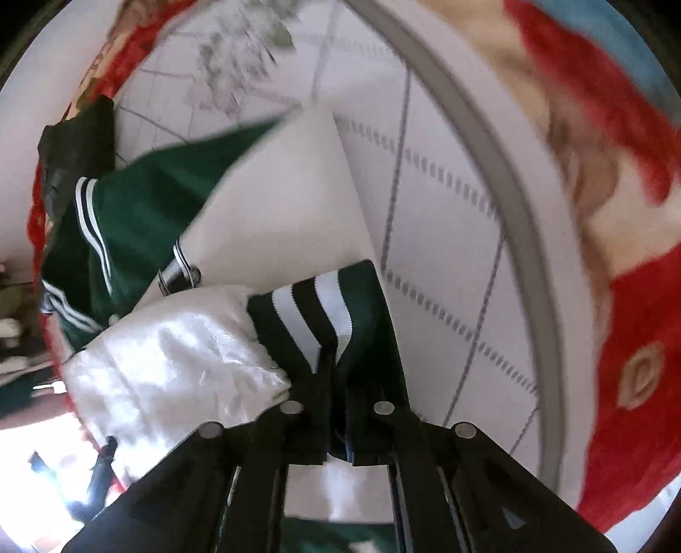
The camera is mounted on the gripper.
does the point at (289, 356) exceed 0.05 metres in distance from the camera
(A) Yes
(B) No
(A) Yes
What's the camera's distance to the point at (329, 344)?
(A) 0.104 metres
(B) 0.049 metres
(A) 0.104 metres
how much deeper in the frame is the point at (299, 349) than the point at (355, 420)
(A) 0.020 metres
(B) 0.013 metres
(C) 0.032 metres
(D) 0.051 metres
(C) 0.032 metres
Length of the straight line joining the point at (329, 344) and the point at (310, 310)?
0.016 metres.
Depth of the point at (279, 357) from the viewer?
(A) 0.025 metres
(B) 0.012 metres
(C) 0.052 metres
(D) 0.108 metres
(D) 0.108 metres
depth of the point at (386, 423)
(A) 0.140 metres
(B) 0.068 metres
(B) 0.068 metres
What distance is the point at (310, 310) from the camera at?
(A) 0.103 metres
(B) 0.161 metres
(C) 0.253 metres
(A) 0.103 metres
